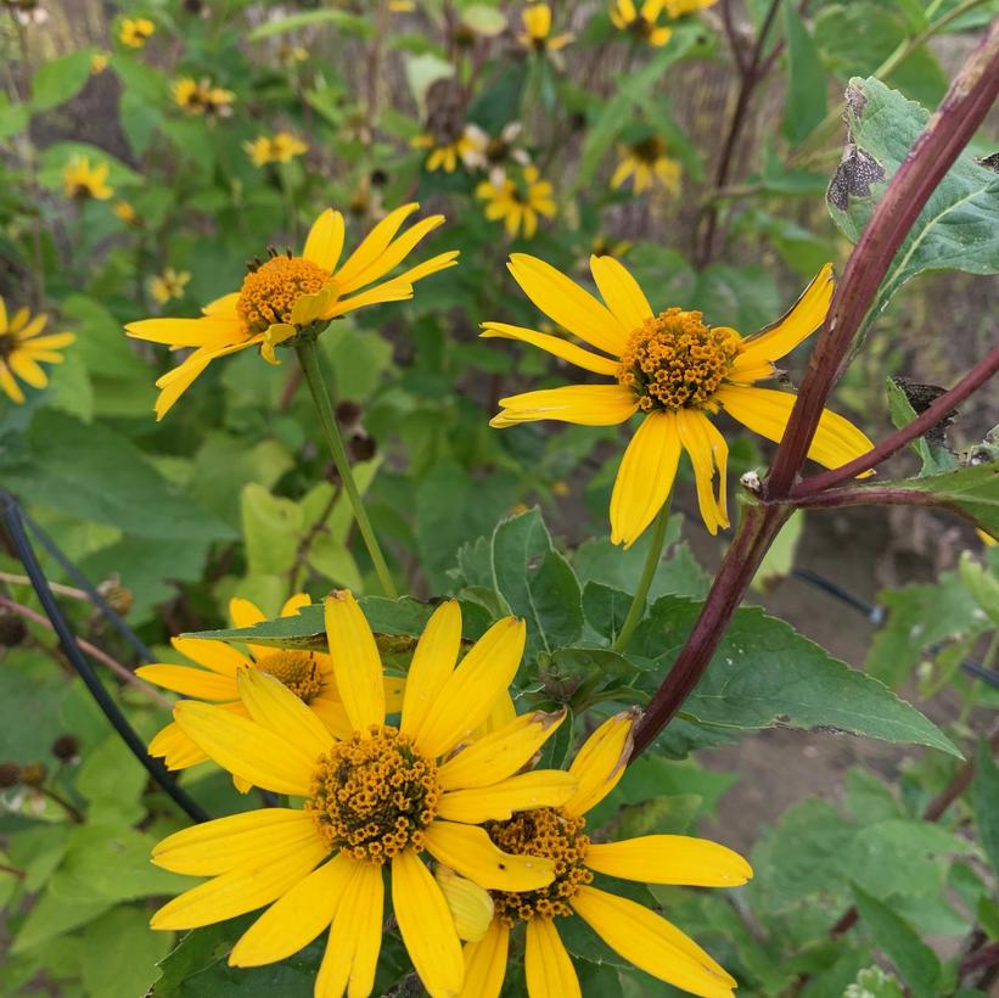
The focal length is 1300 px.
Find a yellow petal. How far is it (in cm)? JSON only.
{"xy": [241, 889], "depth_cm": 18.5}
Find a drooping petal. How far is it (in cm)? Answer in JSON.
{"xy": [671, 861], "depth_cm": 19.4}
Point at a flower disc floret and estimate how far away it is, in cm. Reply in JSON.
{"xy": [374, 795], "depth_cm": 19.0}
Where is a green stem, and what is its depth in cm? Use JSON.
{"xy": [341, 458], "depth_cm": 21.9}
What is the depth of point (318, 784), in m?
0.198
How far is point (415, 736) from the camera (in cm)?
20.0
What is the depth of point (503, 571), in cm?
22.5
